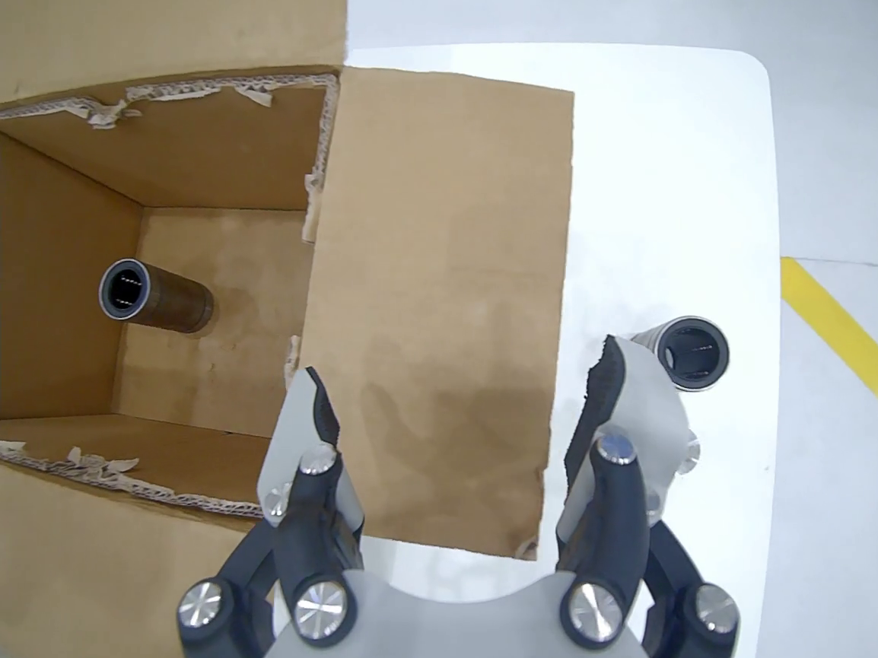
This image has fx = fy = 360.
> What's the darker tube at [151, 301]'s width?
4.9 cm
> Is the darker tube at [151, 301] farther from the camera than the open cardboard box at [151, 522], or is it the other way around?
The darker tube
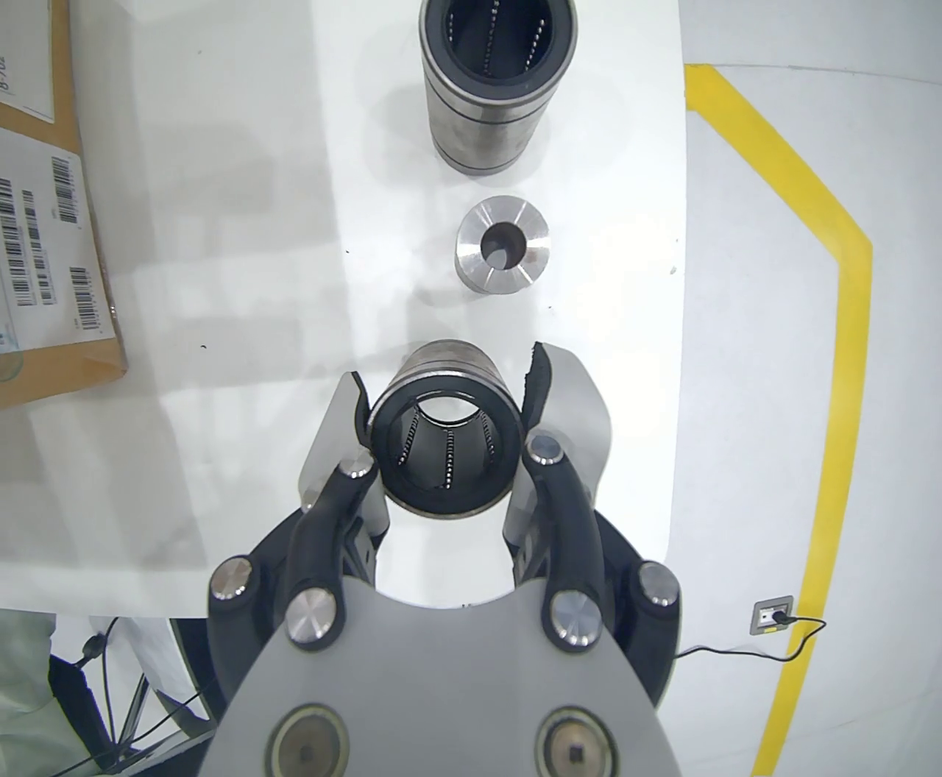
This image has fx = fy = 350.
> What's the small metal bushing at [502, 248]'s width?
3.7 cm
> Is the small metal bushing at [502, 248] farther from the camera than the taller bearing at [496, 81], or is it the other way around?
The small metal bushing
